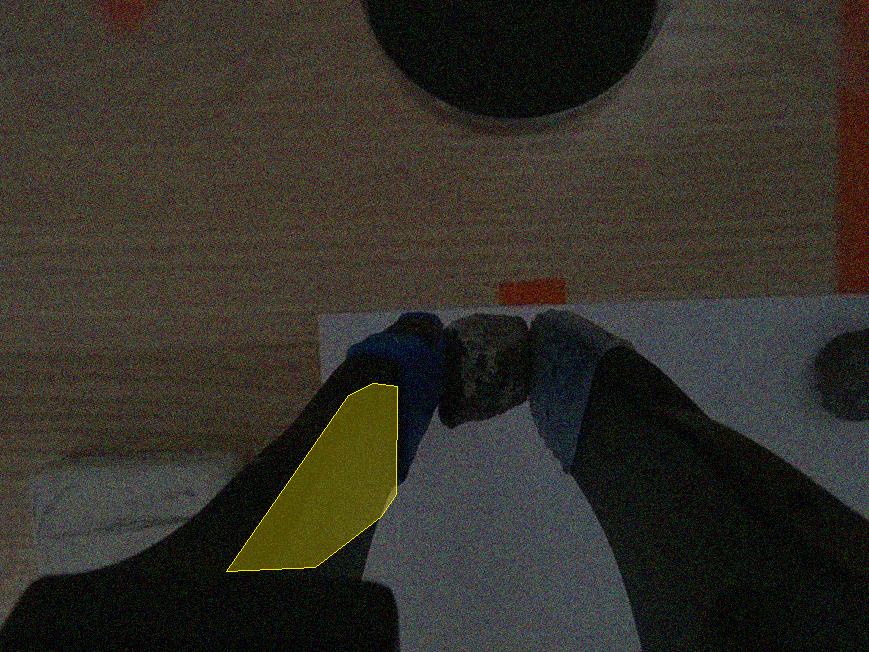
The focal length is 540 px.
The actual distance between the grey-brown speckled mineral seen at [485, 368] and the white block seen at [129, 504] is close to 11.1 centimeters.
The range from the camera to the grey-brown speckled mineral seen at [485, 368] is 13.8 centimeters.
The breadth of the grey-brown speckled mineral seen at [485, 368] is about 2.4 centimeters.
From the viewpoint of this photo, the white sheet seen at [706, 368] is 16.0 centimeters away.
